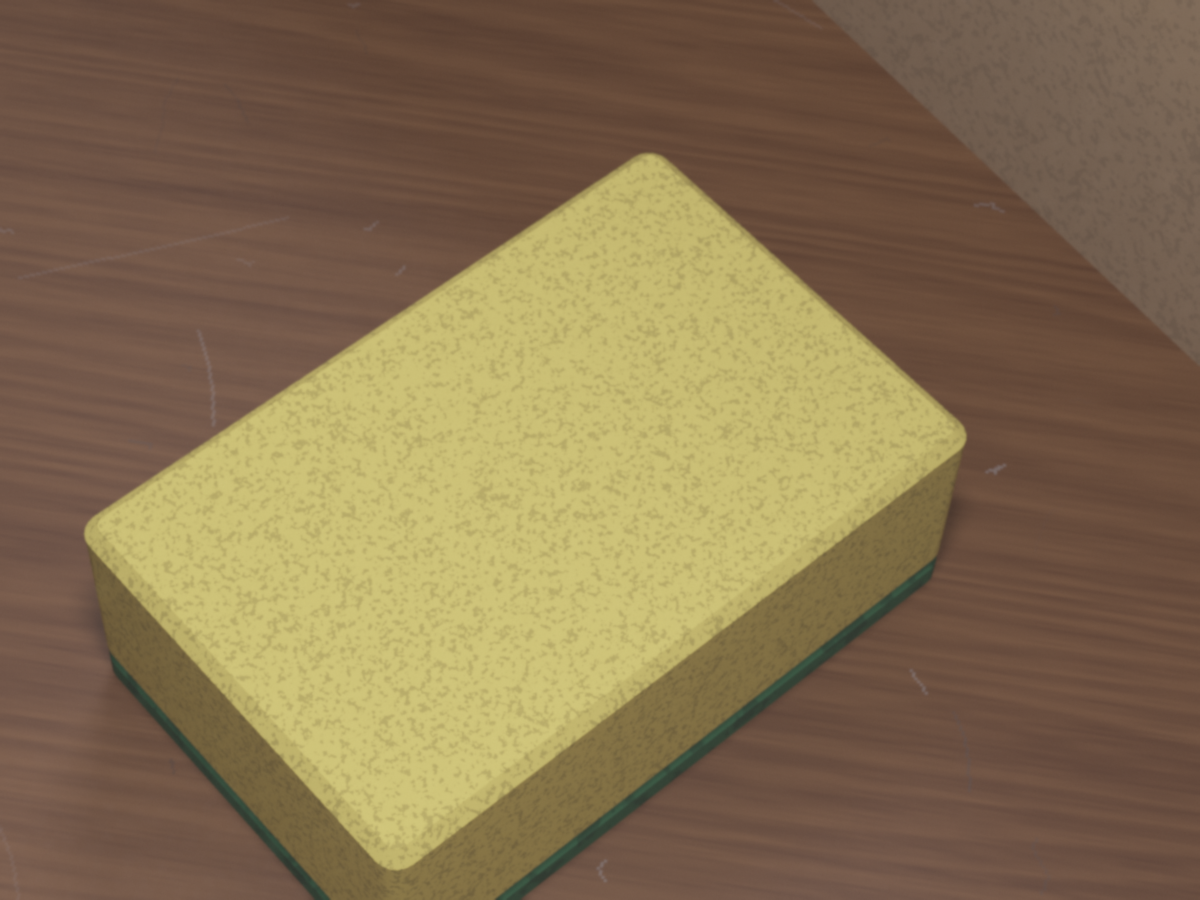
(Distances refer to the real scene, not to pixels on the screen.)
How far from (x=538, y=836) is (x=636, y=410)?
63 millimetres

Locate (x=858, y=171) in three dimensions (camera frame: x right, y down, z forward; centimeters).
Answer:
(4.4, -4.8, 50.8)

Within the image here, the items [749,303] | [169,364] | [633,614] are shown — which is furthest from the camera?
[169,364]

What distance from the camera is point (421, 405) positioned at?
1.409 feet

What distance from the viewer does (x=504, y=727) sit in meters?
0.40

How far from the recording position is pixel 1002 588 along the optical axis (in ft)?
1.52

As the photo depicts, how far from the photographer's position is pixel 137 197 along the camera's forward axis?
0.50 metres

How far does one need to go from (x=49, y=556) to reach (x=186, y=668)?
0.06 meters

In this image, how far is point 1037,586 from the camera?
0.46 metres

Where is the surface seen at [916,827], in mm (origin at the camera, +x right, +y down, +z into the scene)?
(47, 56, 439)

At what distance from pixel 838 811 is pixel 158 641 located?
0.10 m

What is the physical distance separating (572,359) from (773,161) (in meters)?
0.09

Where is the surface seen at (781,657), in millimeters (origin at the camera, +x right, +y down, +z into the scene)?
(27, 31, 438)

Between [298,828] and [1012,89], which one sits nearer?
[298,828]

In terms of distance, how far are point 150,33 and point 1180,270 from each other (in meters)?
0.18

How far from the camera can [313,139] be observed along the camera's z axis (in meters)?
0.51

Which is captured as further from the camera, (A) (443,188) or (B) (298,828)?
(A) (443,188)

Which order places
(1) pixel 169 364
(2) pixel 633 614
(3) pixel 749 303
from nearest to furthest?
(2) pixel 633 614 < (3) pixel 749 303 < (1) pixel 169 364

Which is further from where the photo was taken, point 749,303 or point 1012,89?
point 1012,89

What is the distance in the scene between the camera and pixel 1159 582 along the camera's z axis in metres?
0.46

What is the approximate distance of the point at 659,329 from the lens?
1.438 ft

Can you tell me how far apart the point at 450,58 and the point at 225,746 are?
0.494 feet

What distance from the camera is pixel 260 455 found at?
1.390ft
